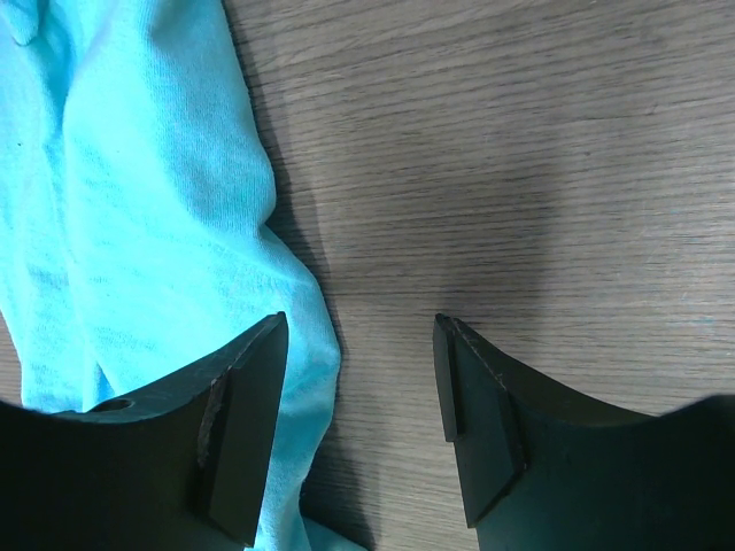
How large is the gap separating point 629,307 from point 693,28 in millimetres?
73

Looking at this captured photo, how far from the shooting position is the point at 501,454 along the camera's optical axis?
0.08 m

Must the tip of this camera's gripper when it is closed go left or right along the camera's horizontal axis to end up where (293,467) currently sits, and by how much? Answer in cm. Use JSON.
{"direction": "left", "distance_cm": 2.3}

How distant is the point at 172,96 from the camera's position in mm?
128

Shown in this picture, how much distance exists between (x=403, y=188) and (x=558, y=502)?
0.10m

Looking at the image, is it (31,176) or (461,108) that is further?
(31,176)

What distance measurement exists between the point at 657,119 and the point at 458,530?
0.528 feet

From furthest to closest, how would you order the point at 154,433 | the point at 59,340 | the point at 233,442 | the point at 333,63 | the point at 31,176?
the point at 59,340
the point at 31,176
the point at 333,63
the point at 233,442
the point at 154,433

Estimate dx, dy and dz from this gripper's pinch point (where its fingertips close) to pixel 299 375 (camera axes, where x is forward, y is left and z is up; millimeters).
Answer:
(13, 23, -19)

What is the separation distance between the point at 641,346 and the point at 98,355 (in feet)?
0.67

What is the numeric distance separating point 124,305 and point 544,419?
171 millimetres

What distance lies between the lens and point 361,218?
0.15m

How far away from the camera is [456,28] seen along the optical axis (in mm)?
123

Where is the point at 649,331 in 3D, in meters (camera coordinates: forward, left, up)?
(0.131, -0.082, -0.017)

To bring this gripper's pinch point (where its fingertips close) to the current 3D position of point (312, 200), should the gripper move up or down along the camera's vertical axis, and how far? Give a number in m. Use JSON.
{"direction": "up", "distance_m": 0.044}

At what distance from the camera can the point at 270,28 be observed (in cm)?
14.1

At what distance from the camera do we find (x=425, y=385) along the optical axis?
0.16m

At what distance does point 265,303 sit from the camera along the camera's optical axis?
16.5 centimetres

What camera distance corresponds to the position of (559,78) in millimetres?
119

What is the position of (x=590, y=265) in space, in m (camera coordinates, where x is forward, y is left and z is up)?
(0.131, -0.065, 0.003)

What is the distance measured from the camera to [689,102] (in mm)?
111

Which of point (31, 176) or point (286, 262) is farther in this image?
point (31, 176)

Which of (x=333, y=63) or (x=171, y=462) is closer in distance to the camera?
(x=171, y=462)

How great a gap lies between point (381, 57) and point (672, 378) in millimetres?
129

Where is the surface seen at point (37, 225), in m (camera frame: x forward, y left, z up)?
(0.191, 0.143, 0.021)

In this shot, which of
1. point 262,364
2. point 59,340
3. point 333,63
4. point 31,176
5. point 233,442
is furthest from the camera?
point 59,340

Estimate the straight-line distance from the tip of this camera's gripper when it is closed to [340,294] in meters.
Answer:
0.02
